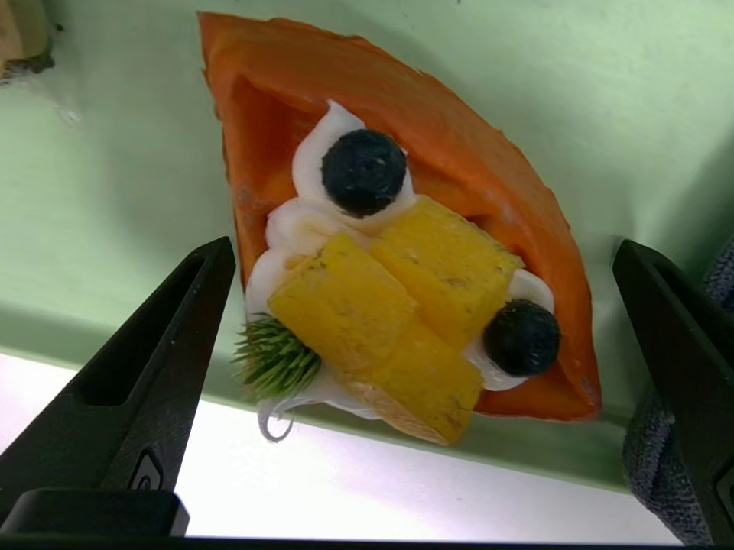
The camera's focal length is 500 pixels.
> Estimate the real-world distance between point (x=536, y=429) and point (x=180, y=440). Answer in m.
Approximately 0.106 m.
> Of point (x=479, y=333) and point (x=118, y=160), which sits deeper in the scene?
Point (x=118, y=160), by depth.
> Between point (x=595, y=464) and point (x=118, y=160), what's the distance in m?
Roughly 0.159 m.
